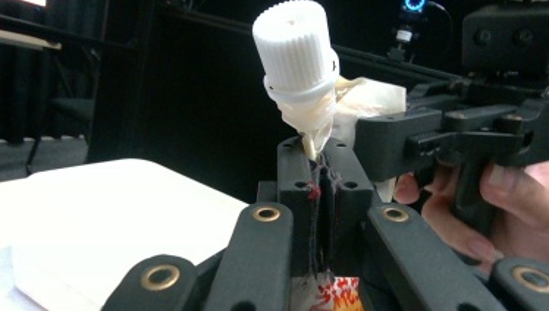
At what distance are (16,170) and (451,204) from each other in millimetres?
2067

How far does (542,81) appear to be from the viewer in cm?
15.7

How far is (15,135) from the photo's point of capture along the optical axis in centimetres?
192.0

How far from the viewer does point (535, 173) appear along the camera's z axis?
166mm

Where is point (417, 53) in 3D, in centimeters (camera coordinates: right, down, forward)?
(46.1, -32.9, 100.9)

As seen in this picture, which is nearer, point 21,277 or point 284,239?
point 284,239

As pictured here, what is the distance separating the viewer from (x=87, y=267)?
0.777 feet

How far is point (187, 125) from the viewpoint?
1.270m

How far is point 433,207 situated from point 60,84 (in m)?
2.375

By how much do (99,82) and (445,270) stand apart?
149.2 centimetres

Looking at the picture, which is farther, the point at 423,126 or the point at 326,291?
the point at 423,126

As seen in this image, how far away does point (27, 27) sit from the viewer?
3.057 ft

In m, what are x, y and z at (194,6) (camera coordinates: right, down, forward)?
(-0.323, -0.603, 1.290)

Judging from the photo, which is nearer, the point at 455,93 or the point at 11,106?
the point at 455,93

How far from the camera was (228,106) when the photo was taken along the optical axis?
1.184 meters

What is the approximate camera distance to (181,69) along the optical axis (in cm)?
125.0

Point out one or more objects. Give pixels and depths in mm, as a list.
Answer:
- white screw cap [297,47]: 62 mm

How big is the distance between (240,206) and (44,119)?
222.0cm
